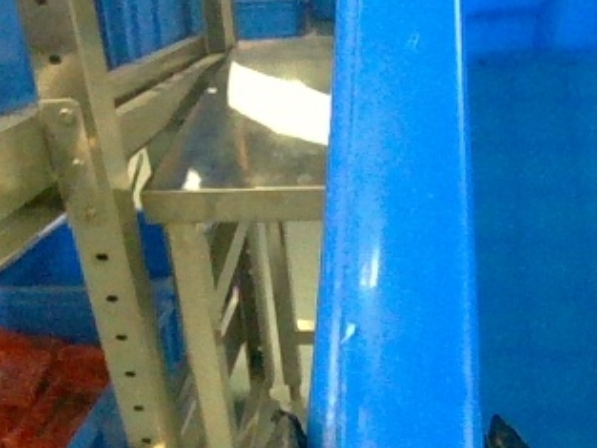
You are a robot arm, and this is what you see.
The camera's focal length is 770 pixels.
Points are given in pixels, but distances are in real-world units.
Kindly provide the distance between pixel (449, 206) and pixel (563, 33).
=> around 22.7 centimeters
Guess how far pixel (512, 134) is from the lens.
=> around 28.4 centimeters
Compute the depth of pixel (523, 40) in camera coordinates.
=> around 29.4 centimeters
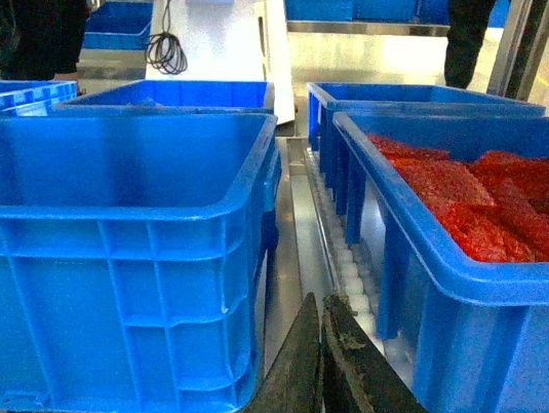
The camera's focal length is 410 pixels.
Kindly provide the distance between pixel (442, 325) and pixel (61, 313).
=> around 23.8 centimeters
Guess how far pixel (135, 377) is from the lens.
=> around 27.9 centimeters
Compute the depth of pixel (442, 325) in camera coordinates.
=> around 23.8 centimeters
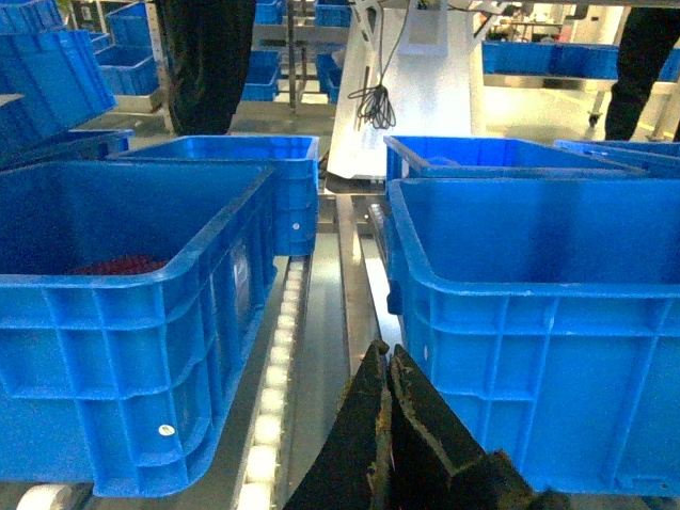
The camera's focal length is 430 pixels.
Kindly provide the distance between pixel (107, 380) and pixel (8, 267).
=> around 38.5 centimeters
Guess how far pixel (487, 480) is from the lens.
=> around 6.2 centimeters
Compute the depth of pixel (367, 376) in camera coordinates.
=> around 8.4 centimeters
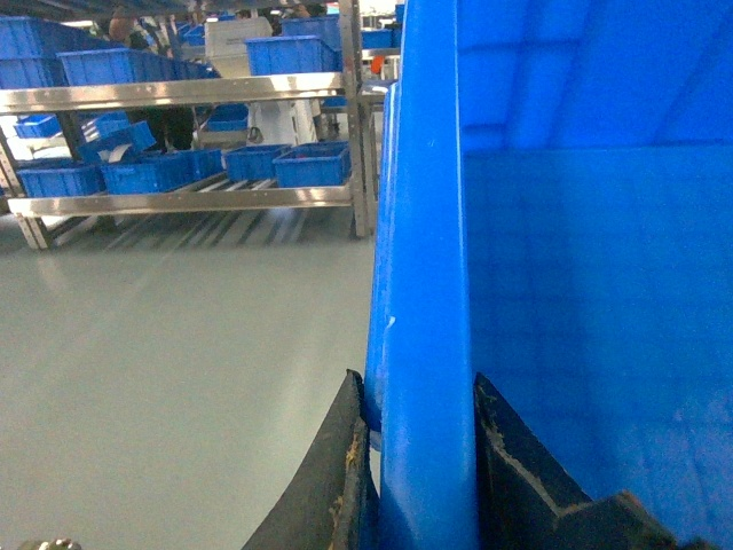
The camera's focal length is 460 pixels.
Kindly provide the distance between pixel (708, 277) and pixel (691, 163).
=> around 7.8 centimeters
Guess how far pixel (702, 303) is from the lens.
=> around 24.2 centimeters
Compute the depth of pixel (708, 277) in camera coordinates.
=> around 24.8 centimeters
